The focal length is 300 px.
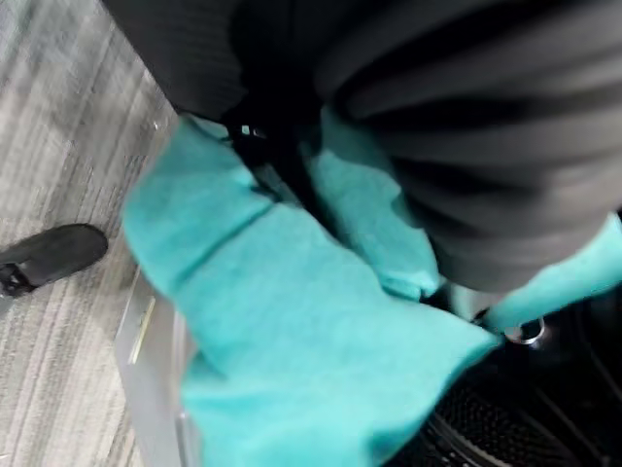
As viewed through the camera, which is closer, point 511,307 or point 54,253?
point 511,307

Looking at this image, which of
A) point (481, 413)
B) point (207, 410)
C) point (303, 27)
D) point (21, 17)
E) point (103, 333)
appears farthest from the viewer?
point (103, 333)

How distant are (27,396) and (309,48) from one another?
2.476ft

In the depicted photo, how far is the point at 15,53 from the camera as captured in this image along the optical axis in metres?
0.421

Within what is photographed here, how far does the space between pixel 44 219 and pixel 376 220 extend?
2.006ft

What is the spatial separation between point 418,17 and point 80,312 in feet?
2.233

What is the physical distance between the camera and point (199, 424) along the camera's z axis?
3.66 inches

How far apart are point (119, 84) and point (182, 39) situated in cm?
55.2

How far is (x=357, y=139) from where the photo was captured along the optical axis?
0.274 feet

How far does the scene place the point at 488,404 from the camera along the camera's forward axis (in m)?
0.132

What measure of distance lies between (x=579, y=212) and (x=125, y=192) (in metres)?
0.621

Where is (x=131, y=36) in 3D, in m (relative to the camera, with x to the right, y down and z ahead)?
(-0.050, -0.058, 0.080)

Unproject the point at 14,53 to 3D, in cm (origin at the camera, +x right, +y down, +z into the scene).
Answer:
(-43.5, -28.5, 42.0)

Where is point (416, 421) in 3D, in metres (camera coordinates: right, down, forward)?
(0.035, 0.060, 0.107)

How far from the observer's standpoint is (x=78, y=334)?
550 millimetres

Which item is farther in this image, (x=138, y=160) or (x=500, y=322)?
(x=138, y=160)

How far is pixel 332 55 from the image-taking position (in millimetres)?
67

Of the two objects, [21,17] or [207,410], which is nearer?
[207,410]

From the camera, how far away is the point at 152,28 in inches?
2.94

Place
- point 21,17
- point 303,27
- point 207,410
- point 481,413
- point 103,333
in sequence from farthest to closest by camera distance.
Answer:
point 103,333
point 21,17
point 481,413
point 207,410
point 303,27

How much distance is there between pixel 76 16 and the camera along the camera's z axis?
0.447 meters

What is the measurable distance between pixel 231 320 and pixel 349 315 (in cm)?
3.5

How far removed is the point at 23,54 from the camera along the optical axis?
0.426 meters
